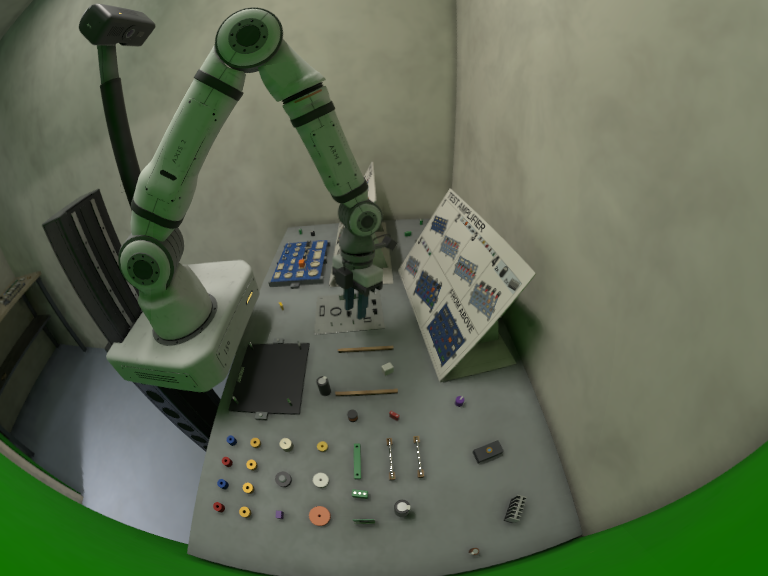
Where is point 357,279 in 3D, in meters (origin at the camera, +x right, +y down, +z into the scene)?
(-0.053, -0.017, 0.588)

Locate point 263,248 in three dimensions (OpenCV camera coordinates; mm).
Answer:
(-554, -182, 1283)

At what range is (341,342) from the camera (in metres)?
0.71

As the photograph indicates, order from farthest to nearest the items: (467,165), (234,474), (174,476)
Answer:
(174,476) > (467,165) > (234,474)

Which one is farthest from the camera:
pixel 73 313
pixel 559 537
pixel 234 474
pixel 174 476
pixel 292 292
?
pixel 73 313

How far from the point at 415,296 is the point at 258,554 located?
69.7 cm

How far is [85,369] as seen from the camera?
59.21 inches

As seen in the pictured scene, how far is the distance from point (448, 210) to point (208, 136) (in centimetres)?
60.1

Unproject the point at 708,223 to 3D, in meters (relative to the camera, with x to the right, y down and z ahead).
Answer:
(0.326, -0.065, 0.164)

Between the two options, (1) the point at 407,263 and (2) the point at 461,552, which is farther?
(1) the point at 407,263

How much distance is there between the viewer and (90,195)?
377 millimetres

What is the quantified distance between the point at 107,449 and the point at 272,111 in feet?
6.89

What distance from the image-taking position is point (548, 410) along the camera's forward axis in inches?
19.95

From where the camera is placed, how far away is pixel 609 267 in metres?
0.34

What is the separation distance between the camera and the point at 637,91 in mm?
213

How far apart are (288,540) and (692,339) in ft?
2.06

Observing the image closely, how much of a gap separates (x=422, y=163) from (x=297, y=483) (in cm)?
110.7

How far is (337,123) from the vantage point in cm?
42.0

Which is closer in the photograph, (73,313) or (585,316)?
(585,316)

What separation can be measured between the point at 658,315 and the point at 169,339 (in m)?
0.78

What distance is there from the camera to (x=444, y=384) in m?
0.60

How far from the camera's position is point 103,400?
52.21 inches
